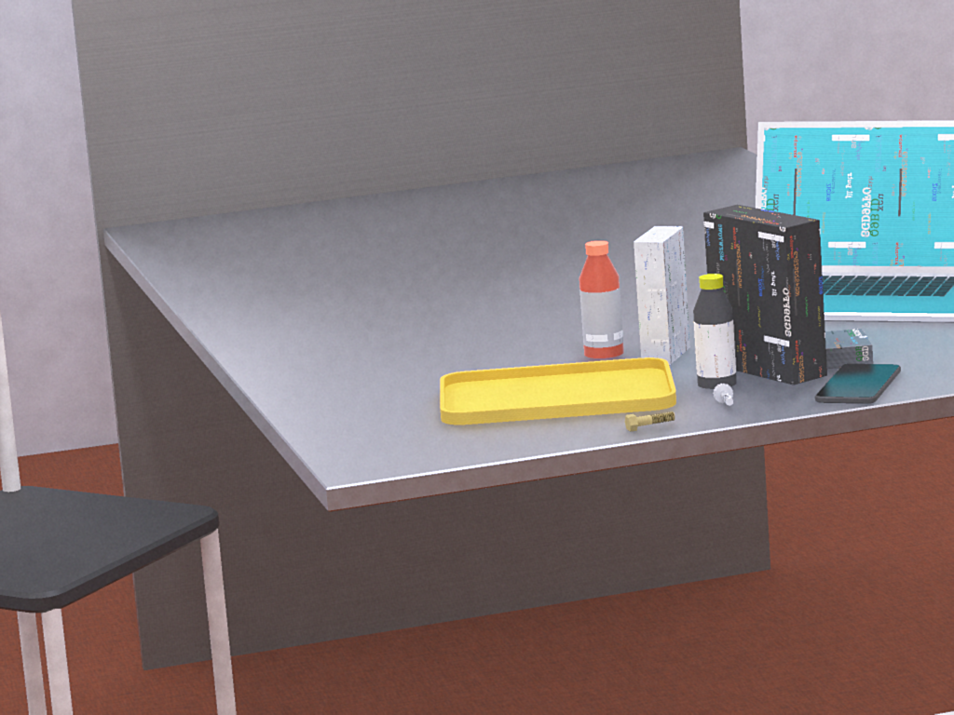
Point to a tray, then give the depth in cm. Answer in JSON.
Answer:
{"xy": [556, 391], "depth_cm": 413.7}

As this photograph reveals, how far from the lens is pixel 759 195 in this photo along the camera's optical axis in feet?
15.328

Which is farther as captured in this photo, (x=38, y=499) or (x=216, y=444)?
(x=216, y=444)

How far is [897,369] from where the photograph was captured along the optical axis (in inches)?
161.40

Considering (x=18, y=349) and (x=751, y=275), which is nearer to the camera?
(x=751, y=275)

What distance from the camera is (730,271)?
4146mm

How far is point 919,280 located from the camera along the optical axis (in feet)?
14.866

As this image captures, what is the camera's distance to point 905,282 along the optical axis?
4530 mm

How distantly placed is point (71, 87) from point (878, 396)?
3.193 m

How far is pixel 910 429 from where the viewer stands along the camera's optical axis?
6656mm

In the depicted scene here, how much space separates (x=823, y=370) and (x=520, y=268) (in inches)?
33.12

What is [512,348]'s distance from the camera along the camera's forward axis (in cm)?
438.2

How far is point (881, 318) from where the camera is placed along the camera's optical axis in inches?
172.03

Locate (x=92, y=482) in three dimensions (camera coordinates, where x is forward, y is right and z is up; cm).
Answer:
(673.0, -80.3, -26.2)

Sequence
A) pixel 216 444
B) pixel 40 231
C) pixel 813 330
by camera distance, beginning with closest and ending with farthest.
pixel 813 330 < pixel 216 444 < pixel 40 231

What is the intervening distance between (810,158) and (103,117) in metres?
1.303

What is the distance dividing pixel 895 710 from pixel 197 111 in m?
1.515

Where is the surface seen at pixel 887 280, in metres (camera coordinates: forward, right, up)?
(4.546, 0.579, 0.109)
